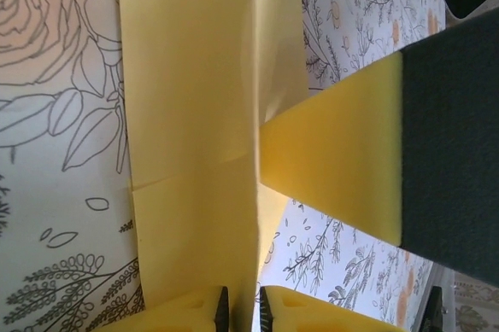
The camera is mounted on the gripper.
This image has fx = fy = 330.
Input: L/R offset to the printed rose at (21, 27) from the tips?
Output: 4.2 cm left
